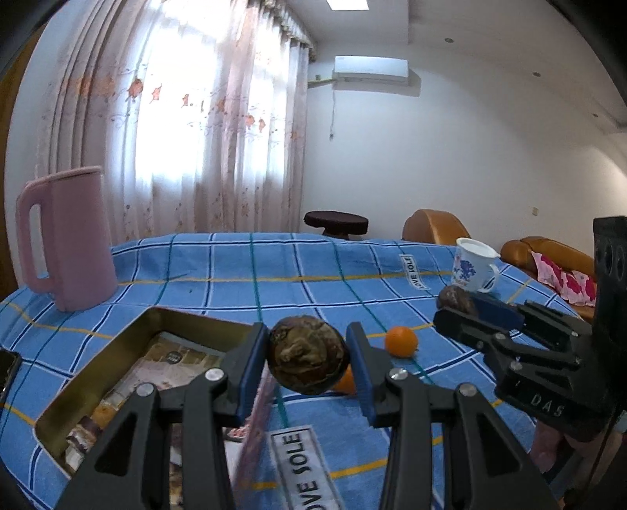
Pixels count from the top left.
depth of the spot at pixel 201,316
21.7 centimeters
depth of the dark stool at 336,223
207.2 centimeters
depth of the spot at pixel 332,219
213.7 centimeters
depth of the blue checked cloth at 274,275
41.1 centimeters
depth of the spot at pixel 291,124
203.8 centimeters
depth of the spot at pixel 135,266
37.1 centimeters
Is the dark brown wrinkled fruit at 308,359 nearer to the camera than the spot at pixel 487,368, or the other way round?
the dark brown wrinkled fruit at 308,359
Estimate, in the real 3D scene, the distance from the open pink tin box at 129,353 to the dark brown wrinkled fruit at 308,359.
20.1 centimeters
